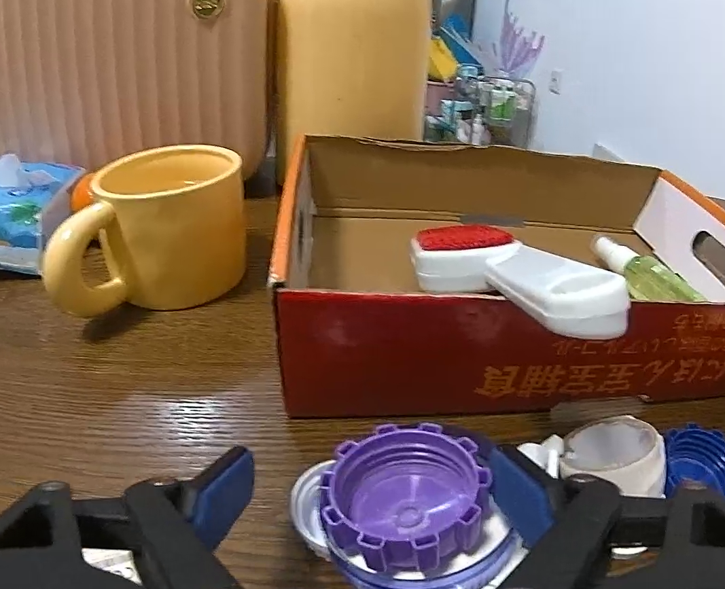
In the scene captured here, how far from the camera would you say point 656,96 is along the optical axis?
1.109 metres

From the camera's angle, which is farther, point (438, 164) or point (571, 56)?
point (571, 56)

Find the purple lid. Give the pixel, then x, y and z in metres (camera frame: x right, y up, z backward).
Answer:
(407, 507), at (0.013, -0.064, -0.143)

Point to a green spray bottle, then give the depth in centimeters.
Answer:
[653, 276], 31.1 centimeters

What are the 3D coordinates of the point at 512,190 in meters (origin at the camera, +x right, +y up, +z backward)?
(0.126, 0.089, -0.410)

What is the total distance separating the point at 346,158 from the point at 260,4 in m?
0.150

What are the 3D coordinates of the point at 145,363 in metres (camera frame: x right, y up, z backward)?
(-0.117, -0.036, -0.254)

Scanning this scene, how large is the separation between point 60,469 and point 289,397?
0.372 ft

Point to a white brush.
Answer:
[511,279]

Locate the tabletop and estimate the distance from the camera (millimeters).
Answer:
(35, 408), 218 millimeters

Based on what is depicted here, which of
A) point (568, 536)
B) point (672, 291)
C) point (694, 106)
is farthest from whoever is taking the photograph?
point (694, 106)

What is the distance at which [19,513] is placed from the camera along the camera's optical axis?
7.2 centimetres

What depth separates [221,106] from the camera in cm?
39.0

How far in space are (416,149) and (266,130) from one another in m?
0.134

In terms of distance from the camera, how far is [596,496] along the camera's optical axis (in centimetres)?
8.7

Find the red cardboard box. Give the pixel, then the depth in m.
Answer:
(511, 361), 0.213 m

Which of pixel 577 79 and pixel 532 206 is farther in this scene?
pixel 577 79

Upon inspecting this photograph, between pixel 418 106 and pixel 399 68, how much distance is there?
0.049 m

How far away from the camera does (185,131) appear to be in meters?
0.397

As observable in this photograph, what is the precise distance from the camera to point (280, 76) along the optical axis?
0.408 m

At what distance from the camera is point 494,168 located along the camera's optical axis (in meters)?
0.399

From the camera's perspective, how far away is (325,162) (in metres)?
0.388

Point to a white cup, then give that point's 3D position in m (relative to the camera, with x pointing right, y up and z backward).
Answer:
(616, 456), at (0.099, -0.062, -0.174)
